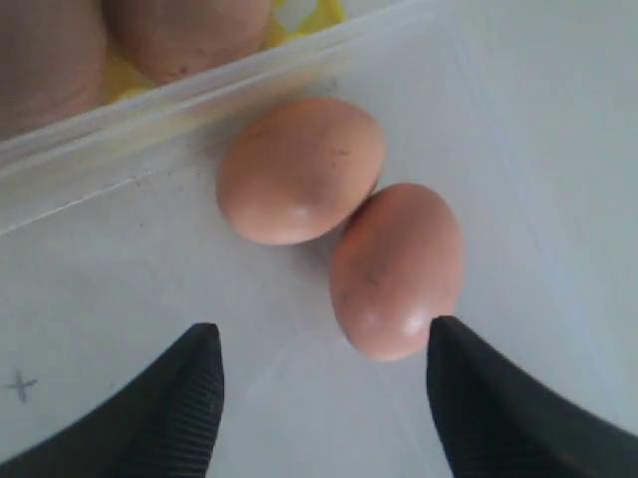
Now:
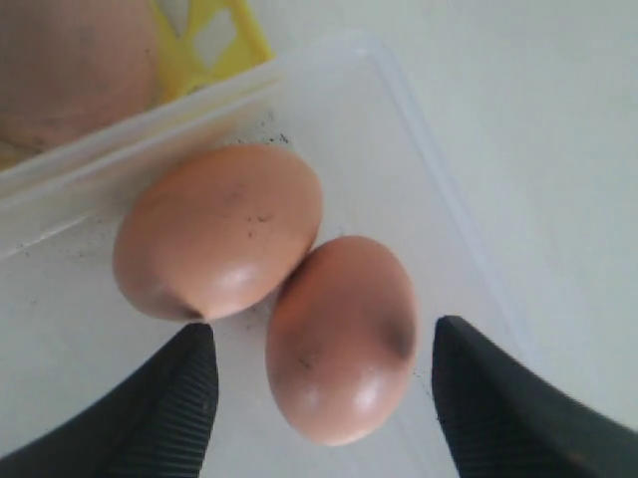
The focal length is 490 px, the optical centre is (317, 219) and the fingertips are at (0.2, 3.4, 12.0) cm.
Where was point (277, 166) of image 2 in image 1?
[352, 115]
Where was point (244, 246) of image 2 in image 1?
[328, 174]
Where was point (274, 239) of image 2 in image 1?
[351, 171]
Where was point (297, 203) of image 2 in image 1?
[368, 145]
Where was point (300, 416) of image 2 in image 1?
[360, 331]
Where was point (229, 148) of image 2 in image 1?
[308, 100]
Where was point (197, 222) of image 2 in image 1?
[292, 152]
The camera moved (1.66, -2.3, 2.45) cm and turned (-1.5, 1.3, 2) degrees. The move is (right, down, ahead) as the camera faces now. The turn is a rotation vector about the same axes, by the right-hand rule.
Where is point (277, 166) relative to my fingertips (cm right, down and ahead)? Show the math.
In image 1: (352, 115)
Lens distortion: small
Without the rotation = (352, 115) rotated by (1.5, -1.3, -2) degrees = (337, 101)
Shift in y = 101 - 166 = -65 px
Pixels from centre = 101 - 219 = -118 px
Depth = (focal length * move down - pixels from centre * move ahead) / shift = (490 * (-2.3) - (-118) * 2.45) / (-65) = (-1127 - (-289.1)) / (-65) = -837.9 / (-65) = 12.9 cm
Right of the camera = (x - centre x) * depth / focal length = (277 - 317) * 12.9 / 490 = -1.1 cm
Down from the camera = (y - centre y) * depth / focal length = (166 - 219) * 12.9 / 490 = -1.4 cm
From the fingertips = (right, down, depth) - fingertips = (-1.1, -1.4, 12.9) - (0.2, 3.4, 12.0) = (-1.3, -4.8, 0.9) cm
Between the fingers? no
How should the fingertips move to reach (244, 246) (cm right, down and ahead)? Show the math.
In image 1: (328, 174)
Lens distortion: small
Without the rotation = (328, 174) rotated by (1.5, -1.3, -2) degrees = (315, 161)
Shift in y = 161 - 246 = -85 px
Pixels from centre = 161 - 219 = -58 px
Depth = (focal length * move down - pixels from centre * move ahead) / shift = (490 * (-2.3) - (-58) * 2.45) / (-85) = (-1127 - (-142.1)) / (-85) = -984.9 / (-85) = 11.6 cm
Right of the camera = (x - centre x) * depth / focal length = (244 - 317) * 11.6 / 490 = -1.7 cm
Down from the camera = (y - centre y) * depth / focal length = (246 - 219) * 11.6 / 490 = 0.6 cm
From the fingertips = (right, down, depth) - fingertips = (-1.7, 0.6, 11.6) - (0.2, 3.4, 12.0) = (-1.9, -2.8, -0.4) cm
Between the fingers? no
